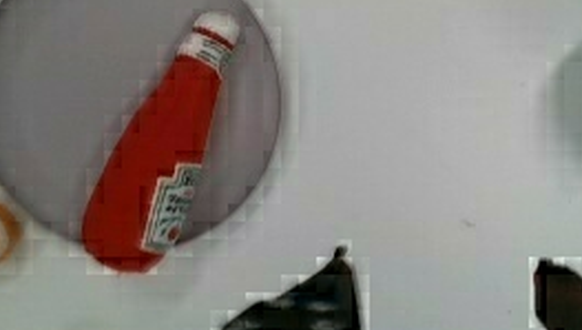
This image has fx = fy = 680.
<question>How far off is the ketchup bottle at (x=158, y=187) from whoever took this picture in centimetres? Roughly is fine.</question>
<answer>About 52 cm.</answer>
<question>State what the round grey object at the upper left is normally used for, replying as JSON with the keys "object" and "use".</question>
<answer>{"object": "plate", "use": "holding or serving food"}</answer>
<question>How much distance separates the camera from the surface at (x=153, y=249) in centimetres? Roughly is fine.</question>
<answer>About 52 cm.</answer>
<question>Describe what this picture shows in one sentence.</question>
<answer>A red ketchup bottle with a white cap lies on a round grey plate on a white surface, with the dark tips of a gripper at the bottom edge and parts of other objects at the left and right edges.</answer>
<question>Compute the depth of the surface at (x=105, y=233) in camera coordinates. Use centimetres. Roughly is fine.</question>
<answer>About 52 cm.</answer>
